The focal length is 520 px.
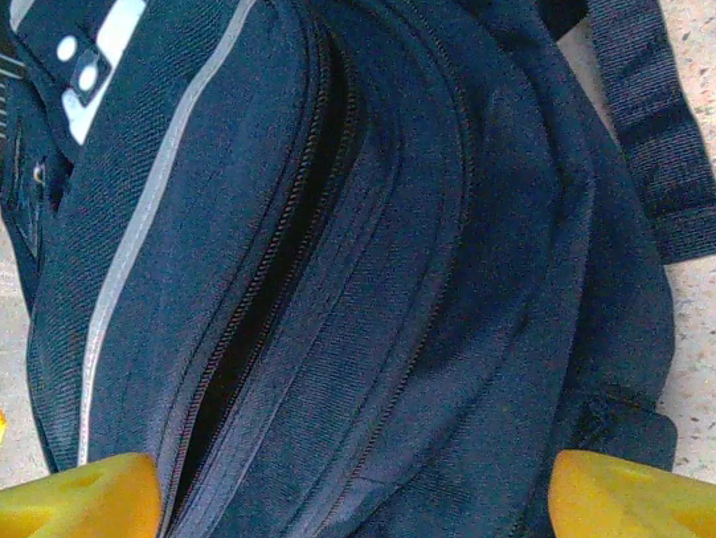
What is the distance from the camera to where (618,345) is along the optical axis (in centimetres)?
16.8

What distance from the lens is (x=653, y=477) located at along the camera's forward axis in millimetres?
77

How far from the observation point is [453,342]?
0.150m

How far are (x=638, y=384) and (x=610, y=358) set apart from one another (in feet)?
0.051

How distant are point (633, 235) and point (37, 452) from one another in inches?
21.41

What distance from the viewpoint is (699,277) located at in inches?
7.12

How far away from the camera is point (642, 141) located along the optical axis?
7.58 inches

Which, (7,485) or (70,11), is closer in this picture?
(70,11)

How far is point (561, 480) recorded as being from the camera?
0.088 metres

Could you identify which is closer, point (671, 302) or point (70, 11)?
point (671, 302)

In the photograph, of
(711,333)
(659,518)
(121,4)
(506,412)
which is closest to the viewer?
(659,518)

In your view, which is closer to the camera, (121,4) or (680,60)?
(680,60)

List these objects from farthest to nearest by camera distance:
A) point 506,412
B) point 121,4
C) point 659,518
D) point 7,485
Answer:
1. point 7,485
2. point 121,4
3. point 506,412
4. point 659,518

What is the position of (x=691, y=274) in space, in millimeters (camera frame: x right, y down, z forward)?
(117, 2, 182)

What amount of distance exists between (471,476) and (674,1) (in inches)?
7.31

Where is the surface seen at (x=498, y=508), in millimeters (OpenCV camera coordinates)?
(43, 73, 155)

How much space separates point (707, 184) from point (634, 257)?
4.0 centimetres

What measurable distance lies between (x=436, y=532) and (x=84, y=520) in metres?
0.121

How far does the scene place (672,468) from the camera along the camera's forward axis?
17.9 centimetres

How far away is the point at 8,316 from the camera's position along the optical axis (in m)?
0.569

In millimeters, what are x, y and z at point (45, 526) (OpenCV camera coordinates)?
(-40, 33, 64)

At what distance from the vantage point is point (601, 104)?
0.679 ft

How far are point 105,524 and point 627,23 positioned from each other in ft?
0.733
